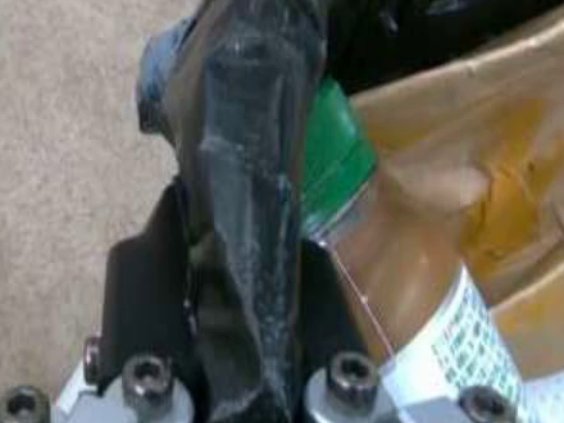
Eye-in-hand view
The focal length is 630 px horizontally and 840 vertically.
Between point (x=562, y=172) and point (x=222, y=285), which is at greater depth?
Point (x=562, y=172).
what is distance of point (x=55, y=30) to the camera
About 69.9cm.
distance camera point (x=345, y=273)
About 14.4cm.
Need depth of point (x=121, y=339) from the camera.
About 9.7cm.
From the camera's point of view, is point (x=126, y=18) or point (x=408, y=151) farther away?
Point (x=126, y=18).
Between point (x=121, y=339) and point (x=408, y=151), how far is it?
About 9.6cm.
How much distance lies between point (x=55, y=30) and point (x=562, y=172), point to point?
About 63.1cm.
